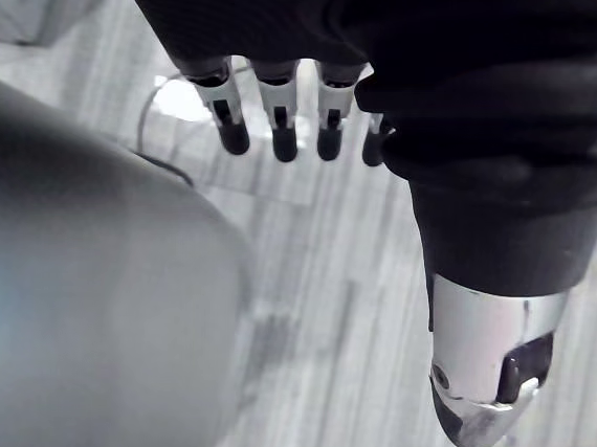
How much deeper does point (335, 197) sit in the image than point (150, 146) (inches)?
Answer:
About 4 inches
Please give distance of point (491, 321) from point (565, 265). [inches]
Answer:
About 1 inch
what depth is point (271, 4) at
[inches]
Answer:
About 3 inches
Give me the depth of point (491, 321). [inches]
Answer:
About 3 inches
